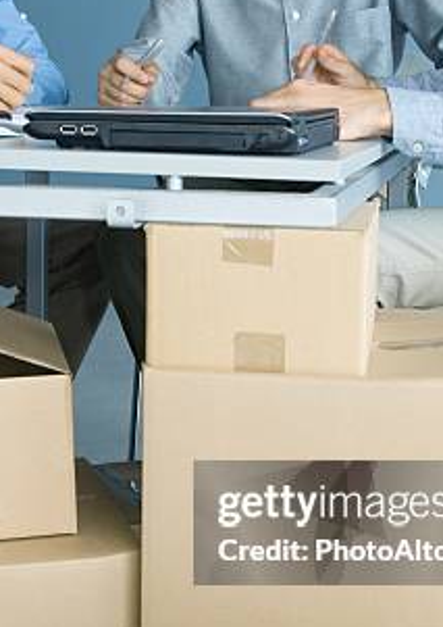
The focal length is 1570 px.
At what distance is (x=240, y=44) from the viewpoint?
8.99 ft

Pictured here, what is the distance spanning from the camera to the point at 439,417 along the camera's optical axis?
141cm

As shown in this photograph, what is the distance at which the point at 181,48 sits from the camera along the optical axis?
2.70 metres

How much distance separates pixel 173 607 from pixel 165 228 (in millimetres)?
355

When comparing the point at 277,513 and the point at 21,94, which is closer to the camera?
the point at 277,513

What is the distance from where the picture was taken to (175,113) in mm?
1431

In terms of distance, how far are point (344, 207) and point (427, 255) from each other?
636 mm

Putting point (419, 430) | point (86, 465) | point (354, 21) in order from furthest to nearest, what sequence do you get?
1. point (354, 21)
2. point (86, 465)
3. point (419, 430)

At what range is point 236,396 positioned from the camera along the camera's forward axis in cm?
143

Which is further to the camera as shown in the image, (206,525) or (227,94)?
(227,94)

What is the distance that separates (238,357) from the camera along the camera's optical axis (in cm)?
144

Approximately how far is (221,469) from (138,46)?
3.59 feet

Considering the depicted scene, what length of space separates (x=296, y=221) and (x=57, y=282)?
1340 millimetres

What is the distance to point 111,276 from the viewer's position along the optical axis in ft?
8.48

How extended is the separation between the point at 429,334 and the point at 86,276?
1.17 metres

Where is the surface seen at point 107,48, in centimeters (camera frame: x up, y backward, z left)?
(85, -505, 37)

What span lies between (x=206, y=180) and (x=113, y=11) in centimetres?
358

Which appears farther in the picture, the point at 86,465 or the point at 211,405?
the point at 86,465

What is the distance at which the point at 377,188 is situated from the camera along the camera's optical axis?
1.76 metres

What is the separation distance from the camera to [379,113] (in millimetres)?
1735

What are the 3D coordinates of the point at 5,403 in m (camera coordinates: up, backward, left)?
(-0.08, -1.49, 0.20)

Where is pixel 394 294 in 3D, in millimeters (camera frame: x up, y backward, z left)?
(25, -2069, -227)

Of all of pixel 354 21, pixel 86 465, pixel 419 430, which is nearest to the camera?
pixel 419 430
